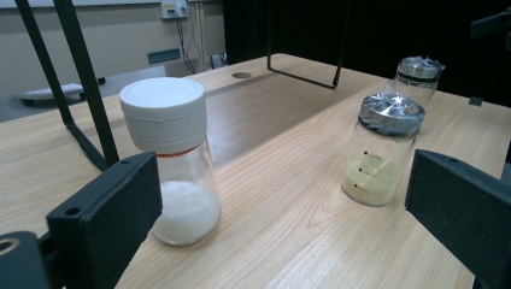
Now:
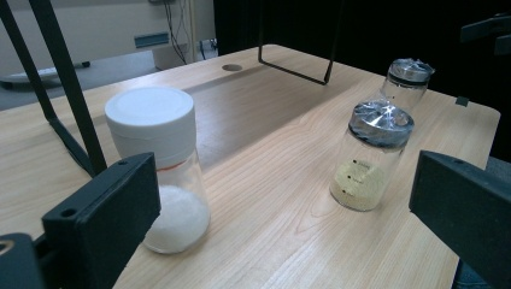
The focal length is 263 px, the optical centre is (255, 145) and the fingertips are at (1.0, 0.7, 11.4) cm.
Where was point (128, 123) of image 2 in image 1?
[141, 105]
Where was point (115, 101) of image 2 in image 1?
[129, 88]
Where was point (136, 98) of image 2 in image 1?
[150, 85]
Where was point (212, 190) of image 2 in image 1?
[223, 187]
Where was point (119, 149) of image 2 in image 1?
[133, 134]
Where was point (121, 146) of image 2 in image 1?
[133, 129]
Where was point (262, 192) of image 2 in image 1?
[272, 188]
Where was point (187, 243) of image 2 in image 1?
[198, 235]
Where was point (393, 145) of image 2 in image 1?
[404, 133]
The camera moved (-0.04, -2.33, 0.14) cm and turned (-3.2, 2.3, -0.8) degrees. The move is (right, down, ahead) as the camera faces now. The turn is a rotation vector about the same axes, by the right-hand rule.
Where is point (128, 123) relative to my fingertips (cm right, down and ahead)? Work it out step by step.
In image 1: (141, 105)
Lens distortion: small
Without the rotation = (141, 105) rotated by (3.2, -2.3, 0.8) degrees = (128, 87)
Disparity in y = 87 − 123 = -36 px
Pixels from centre = 87 − 145 = -58 px
Depth = (focal length × move down − pixels from centre × move ahead) ÷ disparity = (263 × (-2.33) − (-58) × 0.14) ÷ (-36) = (-612.79 − (-8.12)) ÷ (-36) = -604.67 ÷ (-36) = 16.8 cm
Right of the camera = (x − centre x) × depth ÷ focal length = (128 − 255) × 16.8 ÷ 263 = -8.1 cm
Down from the camera = (y − centre y) × depth ÷ focal length = (123 − 145) × 16.8 ÷ 263 = -1.4 cm
Offset = (right, down, depth) − fingertips = (-8.1, -1.4, 16.8) − (1.0, 0.7, 11.4) = (-9.1, -2.1, 5.4) cm
Between the fingers? no
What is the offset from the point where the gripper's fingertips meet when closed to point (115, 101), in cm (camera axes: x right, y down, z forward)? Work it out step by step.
In image 1: (129, 88)
Lens distortion: small
Without the rotation = (129, 88) rotated by (3.2, -2.3, 0.8) degrees = (115, 69)
Disparity in y = 69 − 101 = -32 px
Pixels from centre = 69 − 145 = -76 px
Depth = (focal length × move down − pixels from centre × move ahead) ÷ disparity = (263 × (-2.33) − (-76) × 0.14) ÷ (-32) = (-612.79 − (-10.64)) ÷ (-32) = -602.15 ÷ (-32) = 18.8 cm
Right of the camera = (x − centre x) × depth ÷ focal length = (115 − 255) × 18.8 ÷ 263 = -10.0 cm
Down from the camera = (y − centre y) × depth ÷ focal length = (101 − 145) × 18.8 ÷ 263 = -3.1 cm
Offset = (right, down, depth) − fingertips = (-10.0, -3.1, 18.8) − (1.0, 0.7, 11.4) = (-11.0, -3.8, 7.4) cm
Between the fingers? no
